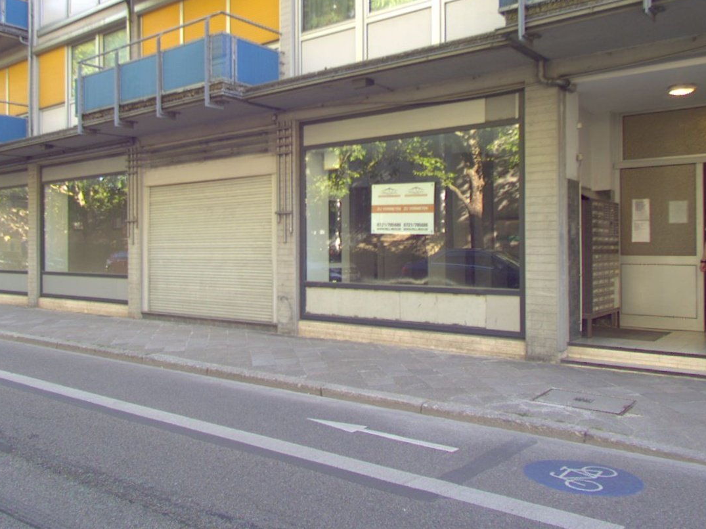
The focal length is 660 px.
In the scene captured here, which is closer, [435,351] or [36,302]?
[435,351]

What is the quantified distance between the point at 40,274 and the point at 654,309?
500 inches

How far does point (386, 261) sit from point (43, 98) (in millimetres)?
10972

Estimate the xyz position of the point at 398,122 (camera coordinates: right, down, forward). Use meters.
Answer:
(0.62, -1.96, 9.41)

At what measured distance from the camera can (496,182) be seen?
54.6 feet

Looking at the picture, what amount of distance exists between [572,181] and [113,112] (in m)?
7.41

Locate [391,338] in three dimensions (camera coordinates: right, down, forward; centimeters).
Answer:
(51, 101, 951)

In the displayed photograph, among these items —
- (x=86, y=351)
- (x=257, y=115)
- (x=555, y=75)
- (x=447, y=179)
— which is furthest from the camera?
(x=447, y=179)

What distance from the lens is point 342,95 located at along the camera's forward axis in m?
9.61

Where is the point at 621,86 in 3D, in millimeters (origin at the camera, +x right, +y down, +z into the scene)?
(3299, -2160, 8597)

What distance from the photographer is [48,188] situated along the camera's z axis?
15.0 m

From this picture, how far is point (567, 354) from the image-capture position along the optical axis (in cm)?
829

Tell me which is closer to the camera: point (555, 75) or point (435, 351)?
point (555, 75)

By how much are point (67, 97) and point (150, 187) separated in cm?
372

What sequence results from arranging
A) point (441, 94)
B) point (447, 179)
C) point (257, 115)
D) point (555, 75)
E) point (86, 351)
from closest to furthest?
point (555, 75), point (441, 94), point (86, 351), point (257, 115), point (447, 179)

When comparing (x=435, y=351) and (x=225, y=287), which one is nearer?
(x=435, y=351)

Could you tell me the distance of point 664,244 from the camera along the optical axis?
32.3 feet

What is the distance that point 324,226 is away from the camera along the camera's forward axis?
35.6 ft

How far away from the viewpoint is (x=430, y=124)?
9091 millimetres

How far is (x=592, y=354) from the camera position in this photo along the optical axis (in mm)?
8269

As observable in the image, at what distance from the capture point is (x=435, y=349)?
358 inches

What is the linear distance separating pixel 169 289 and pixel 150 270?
27.9 inches

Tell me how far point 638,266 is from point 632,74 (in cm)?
309
